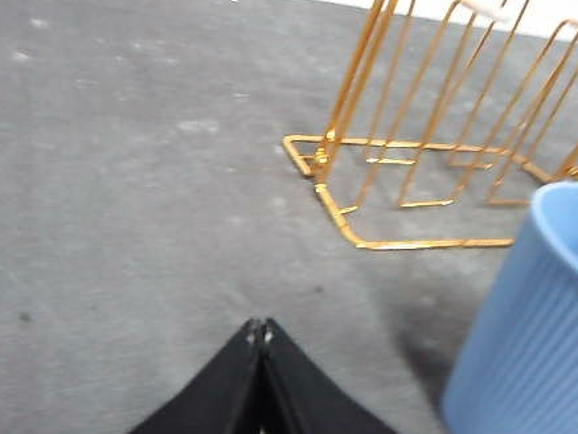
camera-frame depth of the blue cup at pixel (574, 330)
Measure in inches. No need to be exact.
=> Roughly 8in from the viewpoint.
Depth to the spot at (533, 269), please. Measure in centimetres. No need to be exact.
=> Depth: 22cm.
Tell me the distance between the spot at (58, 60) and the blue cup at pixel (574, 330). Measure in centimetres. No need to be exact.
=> Looks like 39cm.
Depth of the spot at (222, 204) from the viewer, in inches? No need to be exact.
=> It's roughly 14in from the lens.
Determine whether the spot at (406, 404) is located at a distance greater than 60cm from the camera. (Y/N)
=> N
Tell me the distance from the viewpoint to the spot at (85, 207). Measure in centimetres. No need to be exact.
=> That's 32cm.
